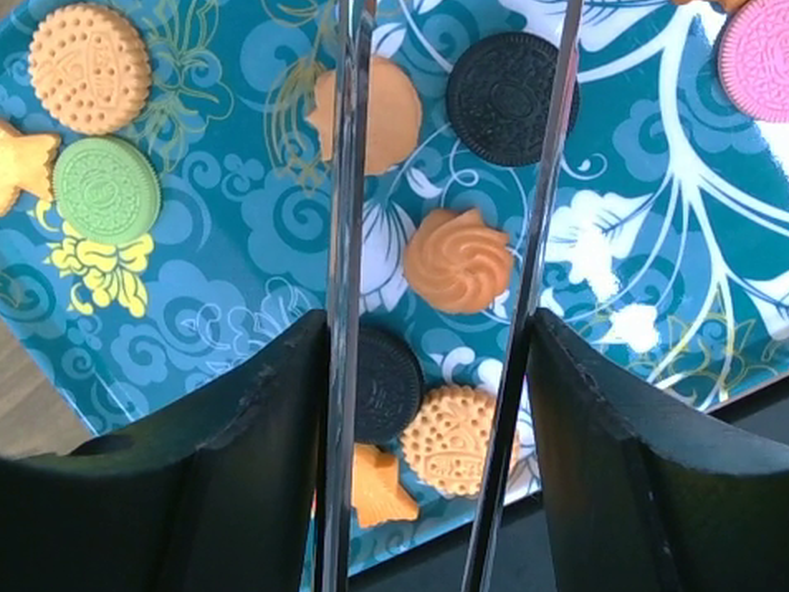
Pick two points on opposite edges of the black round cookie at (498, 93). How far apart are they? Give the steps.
Actual span ≈ 4.3 cm
Edges: (487, 159), (509, 34)
Span in pixels = √((509 - 487)² + (159 - 34)²) = 127 px
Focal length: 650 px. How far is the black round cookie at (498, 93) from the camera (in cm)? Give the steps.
Distance from the camera = focal length · actual span / span in pixels = 650 · 4.3 / 127 = 22.0 cm
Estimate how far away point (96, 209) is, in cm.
26.0
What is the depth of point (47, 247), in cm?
27.8
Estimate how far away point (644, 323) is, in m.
0.249
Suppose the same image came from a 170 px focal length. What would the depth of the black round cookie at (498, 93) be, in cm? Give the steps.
Distance from the camera = focal length · actual span / span in pixels = 170 · 4.3 / 127 = 5.8 cm
